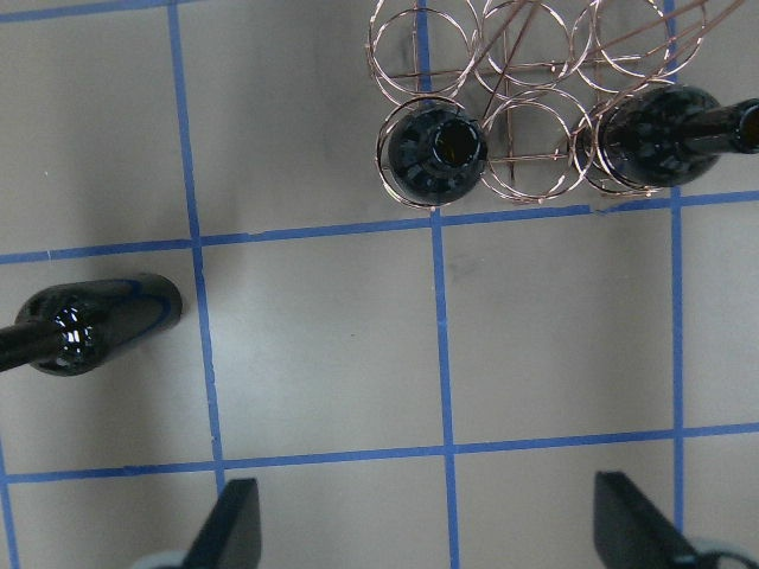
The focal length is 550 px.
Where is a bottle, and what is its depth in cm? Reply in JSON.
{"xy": [69, 328], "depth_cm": 39.5}
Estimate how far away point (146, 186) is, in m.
0.551
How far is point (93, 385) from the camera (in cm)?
57.5
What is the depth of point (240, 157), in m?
0.546
